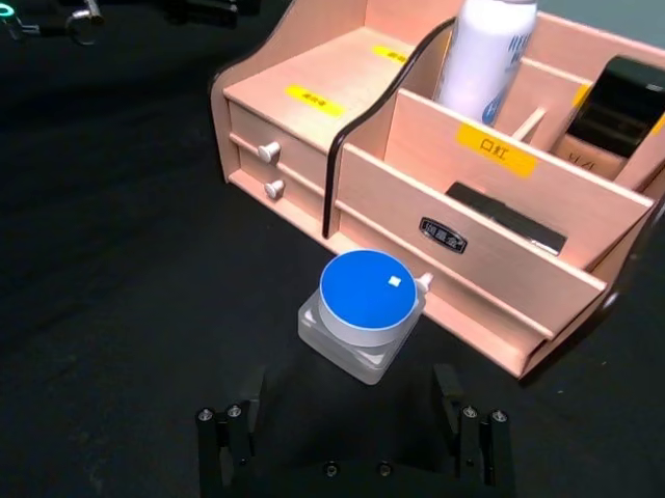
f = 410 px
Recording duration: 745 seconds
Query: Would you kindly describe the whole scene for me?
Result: A light wooden desktop organizer with small drawers and open compartments stands on a black surface, holding a few items such as a white bottle. In front of it is a small translucent container with a round blue top. Two black gripper fingers are visible at the bottom of the view.
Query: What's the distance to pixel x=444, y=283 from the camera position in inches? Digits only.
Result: 10.5
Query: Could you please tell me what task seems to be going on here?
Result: The gripper seems to be approaching a small container, perhaps to pick it up and put it in the organizer.
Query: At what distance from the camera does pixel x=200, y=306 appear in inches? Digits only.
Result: 10.7
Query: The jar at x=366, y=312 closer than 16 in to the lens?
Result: Yes
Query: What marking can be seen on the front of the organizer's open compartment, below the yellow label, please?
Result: A dark oval badge with light lettering
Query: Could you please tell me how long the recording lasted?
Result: The recording lasted 745 seconds.
